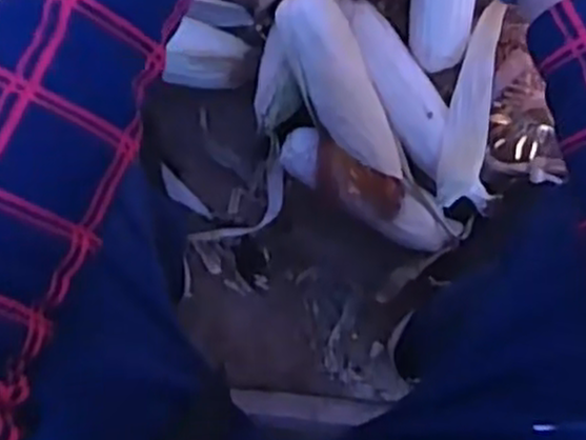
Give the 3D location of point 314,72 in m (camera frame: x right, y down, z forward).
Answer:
(0.018, -0.123, 0.659)

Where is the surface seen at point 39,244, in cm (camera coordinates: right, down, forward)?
(-9.3, 0.9, 30.6)

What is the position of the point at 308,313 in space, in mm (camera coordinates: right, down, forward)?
(17, 93, 805)

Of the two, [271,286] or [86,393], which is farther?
[271,286]

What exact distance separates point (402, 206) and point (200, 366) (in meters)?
0.315

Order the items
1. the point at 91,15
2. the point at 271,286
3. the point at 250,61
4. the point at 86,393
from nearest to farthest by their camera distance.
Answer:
the point at 91,15 → the point at 86,393 → the point at 250,61 → the point at 271,286

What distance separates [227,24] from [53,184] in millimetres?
440

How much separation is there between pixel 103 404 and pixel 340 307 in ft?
1.398

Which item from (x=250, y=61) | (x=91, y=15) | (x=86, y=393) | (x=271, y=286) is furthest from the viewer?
(x=271, y=286)

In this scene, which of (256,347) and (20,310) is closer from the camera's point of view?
(20,310)

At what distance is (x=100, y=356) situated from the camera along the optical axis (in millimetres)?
406

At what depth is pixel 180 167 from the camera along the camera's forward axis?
773mm

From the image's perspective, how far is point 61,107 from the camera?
0.992ft

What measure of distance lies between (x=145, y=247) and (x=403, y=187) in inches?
12.89

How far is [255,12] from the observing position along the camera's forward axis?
0.704 metres

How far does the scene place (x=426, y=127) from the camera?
704 millimetres

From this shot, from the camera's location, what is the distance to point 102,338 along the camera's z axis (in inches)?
16.06

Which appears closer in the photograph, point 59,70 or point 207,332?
point 59,70

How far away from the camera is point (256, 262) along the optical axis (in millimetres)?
797

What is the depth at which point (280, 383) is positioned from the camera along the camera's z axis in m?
0.806

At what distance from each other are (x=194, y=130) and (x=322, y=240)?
165 mm

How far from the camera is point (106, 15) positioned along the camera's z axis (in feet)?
0.986

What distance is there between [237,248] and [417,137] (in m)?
0.213
